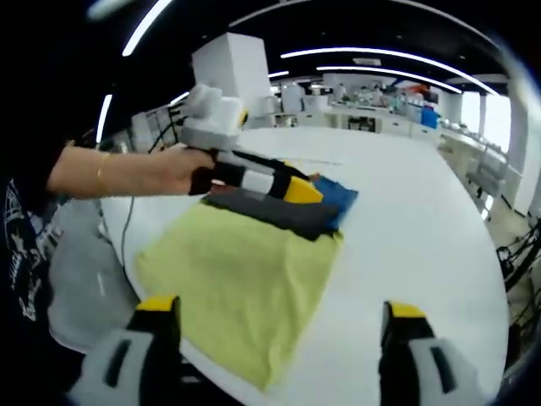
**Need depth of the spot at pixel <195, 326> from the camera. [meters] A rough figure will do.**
Depth: 0.18 m.

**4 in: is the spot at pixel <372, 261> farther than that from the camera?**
yes

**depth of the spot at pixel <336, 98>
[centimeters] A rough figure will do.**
437 cm, roughly.

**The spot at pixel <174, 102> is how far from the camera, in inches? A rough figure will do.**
162 in, roughly.

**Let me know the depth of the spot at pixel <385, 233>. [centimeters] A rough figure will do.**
Roughly 26 cm from the viewpoint.

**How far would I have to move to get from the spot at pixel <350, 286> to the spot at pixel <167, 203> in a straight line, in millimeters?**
Somewhere around 521 mm.

